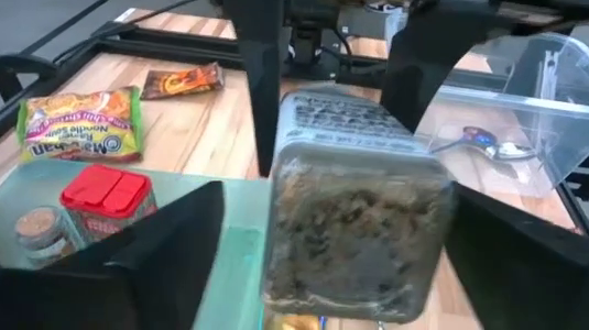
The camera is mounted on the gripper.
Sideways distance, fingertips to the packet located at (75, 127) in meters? left by 0.278 m
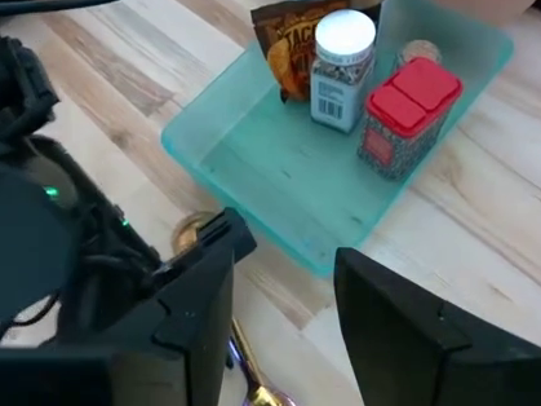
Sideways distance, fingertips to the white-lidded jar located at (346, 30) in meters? right by 0.063 m
